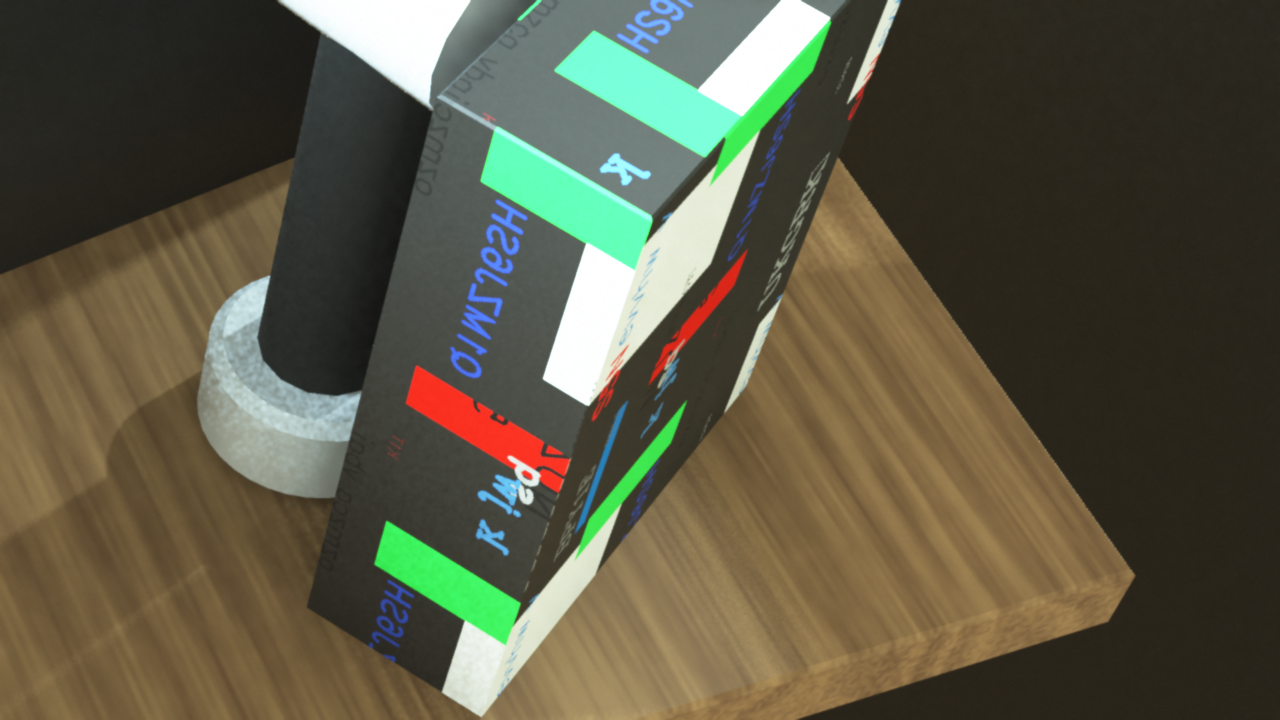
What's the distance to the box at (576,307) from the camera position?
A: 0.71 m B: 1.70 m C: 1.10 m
A: 0.71 m

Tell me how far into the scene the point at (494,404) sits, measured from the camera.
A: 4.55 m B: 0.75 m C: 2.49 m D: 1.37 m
B: 0.75 m

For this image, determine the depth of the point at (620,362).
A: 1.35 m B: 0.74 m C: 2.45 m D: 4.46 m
B: 0.74 m

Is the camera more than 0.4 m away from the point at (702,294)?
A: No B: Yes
B: Yes

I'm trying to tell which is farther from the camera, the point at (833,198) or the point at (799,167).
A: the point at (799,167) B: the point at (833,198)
B: the point at (833,198)

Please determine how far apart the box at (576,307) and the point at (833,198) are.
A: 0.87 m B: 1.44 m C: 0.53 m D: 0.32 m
D: 0.32 m

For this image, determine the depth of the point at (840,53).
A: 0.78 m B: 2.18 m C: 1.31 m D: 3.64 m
A: 0.78 m

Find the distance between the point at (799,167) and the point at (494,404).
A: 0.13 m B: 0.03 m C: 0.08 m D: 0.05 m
A: 0.13 m

